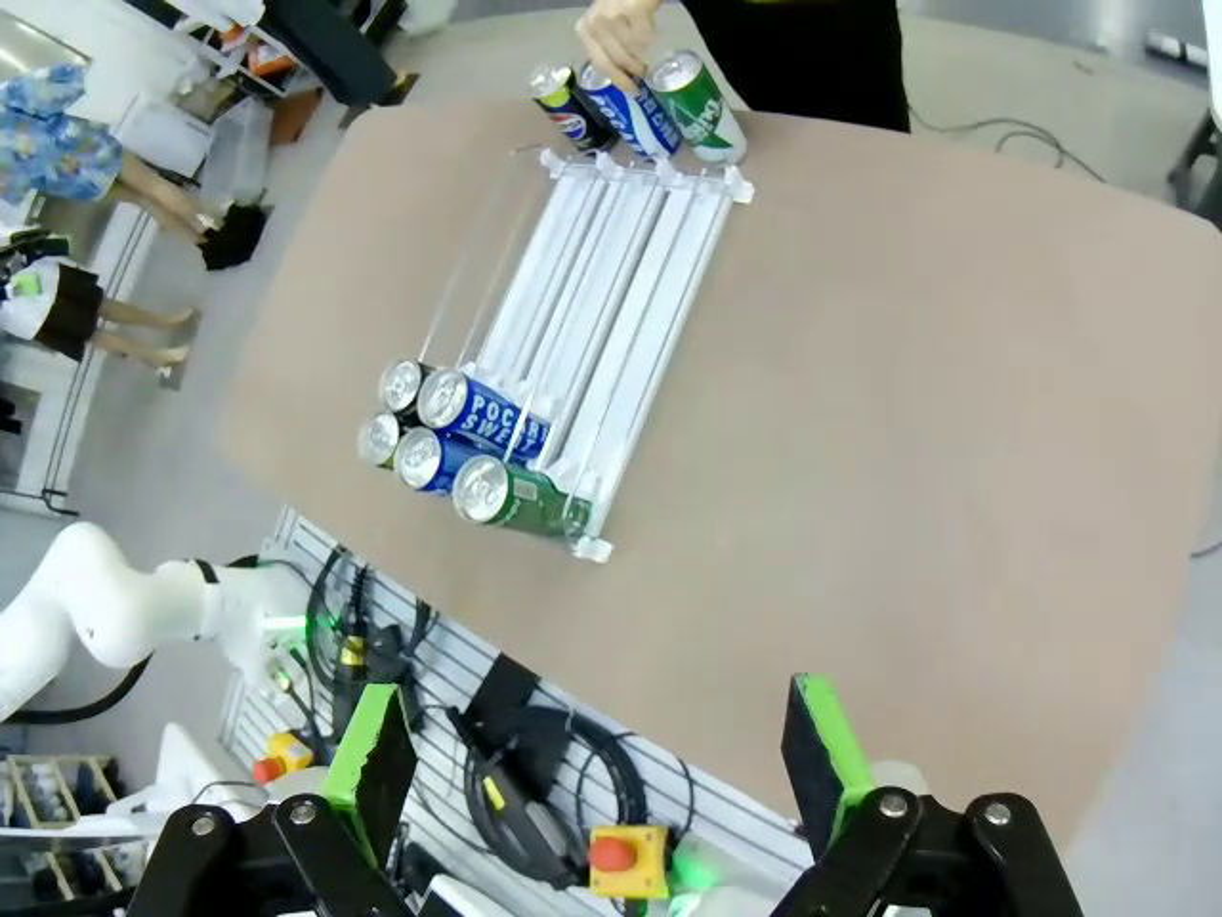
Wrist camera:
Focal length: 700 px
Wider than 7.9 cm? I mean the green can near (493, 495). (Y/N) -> N.
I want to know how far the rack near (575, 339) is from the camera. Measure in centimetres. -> Around 67.1 cm.
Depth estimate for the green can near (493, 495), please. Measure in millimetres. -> Around 512 mm.
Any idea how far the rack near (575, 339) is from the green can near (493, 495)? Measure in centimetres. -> Around 22.4 cm.
